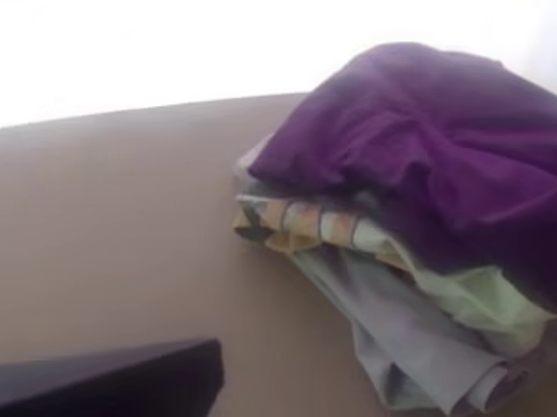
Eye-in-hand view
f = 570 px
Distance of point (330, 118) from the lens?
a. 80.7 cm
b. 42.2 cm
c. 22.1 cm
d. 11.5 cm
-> b
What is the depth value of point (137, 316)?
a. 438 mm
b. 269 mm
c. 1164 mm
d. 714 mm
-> a
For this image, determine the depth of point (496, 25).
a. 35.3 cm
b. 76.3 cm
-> b
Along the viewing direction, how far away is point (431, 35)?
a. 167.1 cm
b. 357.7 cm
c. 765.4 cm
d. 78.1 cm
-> d
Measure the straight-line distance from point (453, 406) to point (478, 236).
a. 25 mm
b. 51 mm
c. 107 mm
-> c
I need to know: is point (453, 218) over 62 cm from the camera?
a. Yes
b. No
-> b
